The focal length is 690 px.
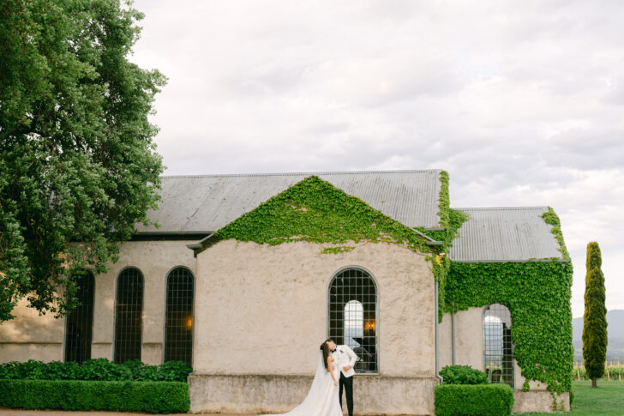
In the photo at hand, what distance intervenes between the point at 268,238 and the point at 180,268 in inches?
253

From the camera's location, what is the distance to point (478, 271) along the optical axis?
84.0ft

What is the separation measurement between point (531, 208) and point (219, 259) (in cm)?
1522

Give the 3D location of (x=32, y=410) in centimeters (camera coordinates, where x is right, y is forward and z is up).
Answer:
(-813, 2013, -589)

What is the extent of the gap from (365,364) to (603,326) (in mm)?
21794

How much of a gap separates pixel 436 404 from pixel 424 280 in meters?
3.46

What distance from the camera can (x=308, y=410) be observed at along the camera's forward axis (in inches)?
716

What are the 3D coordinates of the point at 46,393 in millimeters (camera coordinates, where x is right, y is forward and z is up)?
(-7712, 20159, -5392)

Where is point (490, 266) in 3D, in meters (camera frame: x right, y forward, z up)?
(6.64, 25.51, -2.17)

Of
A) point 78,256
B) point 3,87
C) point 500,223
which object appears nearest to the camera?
point 3,87

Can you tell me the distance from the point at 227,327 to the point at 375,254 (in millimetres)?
4863

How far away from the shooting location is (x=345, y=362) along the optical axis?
18.4 m

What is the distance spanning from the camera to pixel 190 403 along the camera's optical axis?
19.8 meters

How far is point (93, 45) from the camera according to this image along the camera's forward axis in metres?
23.0

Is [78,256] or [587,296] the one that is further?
[587,296]

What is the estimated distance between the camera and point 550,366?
24.3 meters

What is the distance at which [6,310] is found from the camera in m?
19.9

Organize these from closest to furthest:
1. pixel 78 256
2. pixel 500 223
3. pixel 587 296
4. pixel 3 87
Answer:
pixel 3 87 < pixel 78 256 < pixel 500 223 < pixel 587 296

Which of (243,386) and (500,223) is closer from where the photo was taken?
(243,386)

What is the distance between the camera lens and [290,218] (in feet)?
68.3

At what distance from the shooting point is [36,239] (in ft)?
71.7

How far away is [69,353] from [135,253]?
442 centimetres
